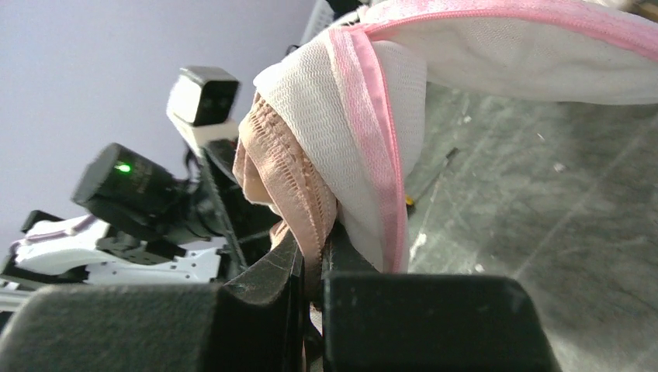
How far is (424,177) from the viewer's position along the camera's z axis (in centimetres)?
36.0

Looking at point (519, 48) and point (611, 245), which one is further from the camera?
point (611, 245)

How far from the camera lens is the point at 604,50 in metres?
0.135

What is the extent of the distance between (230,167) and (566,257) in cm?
22.8

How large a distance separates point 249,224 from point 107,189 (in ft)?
0.375

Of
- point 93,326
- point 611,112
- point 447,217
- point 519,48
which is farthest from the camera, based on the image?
point 447,217

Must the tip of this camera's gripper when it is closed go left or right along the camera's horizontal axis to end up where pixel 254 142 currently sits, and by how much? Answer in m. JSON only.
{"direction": "left", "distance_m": 0.019}

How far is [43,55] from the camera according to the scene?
624 mm

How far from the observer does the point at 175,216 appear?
307 mm

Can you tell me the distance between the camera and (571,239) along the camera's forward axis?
20.7 cm

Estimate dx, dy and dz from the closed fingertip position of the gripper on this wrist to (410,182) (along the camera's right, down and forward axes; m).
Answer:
(0.091, -0.021, 0.232)

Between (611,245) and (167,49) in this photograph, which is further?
(167,49)

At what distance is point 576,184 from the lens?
213 millimetres

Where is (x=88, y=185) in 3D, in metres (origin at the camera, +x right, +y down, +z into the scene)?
(-0.195, 0.001, 0.263)

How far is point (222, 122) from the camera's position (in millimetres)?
277

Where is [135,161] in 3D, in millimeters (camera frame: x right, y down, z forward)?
(-164, -19, 275)

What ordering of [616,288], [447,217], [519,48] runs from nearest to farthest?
[519,48], [616,288], [447,217]

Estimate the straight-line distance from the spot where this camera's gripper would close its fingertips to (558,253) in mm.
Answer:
162

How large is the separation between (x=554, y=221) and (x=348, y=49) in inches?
7.55

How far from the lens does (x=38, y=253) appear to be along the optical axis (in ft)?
1.373

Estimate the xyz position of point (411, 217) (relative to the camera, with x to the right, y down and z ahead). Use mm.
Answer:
(82, 35, 363)

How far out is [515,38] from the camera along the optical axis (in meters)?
0.135

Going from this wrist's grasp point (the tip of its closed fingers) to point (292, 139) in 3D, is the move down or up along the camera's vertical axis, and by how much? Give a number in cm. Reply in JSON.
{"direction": "up", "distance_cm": 3.3}

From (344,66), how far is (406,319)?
0.297 ft

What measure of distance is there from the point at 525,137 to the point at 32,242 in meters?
0.576

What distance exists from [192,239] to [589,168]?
0.323m

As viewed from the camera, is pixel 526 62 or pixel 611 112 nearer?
pixel 526 62
